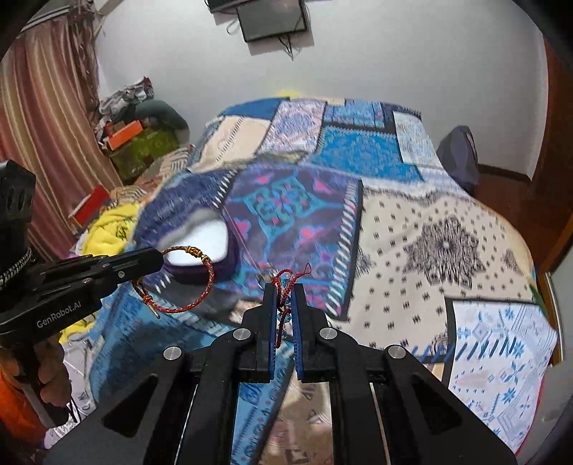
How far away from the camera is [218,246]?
0.837 ft

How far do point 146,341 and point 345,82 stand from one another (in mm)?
1525

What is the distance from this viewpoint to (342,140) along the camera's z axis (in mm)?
564

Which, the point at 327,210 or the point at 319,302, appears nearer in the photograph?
the point at 319,302

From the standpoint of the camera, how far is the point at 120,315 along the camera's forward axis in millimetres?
224

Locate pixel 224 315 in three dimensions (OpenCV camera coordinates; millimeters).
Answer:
(-58, 82, 216)

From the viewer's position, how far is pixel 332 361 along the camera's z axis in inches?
2.69

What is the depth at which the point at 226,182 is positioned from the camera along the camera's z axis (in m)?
0.358

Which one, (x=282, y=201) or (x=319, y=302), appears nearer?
(x=319, y=302)

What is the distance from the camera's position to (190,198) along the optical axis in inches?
14.07

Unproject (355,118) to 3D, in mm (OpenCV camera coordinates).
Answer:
(239, -370, 595)

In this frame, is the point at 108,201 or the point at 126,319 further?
the point at 108,201

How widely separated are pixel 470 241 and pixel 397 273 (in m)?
0.098

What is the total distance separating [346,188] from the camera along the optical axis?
30.5 cm

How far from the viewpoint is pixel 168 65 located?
46.33 inches

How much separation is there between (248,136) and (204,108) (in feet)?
3.786

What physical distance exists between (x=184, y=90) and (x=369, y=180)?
66.64 inches
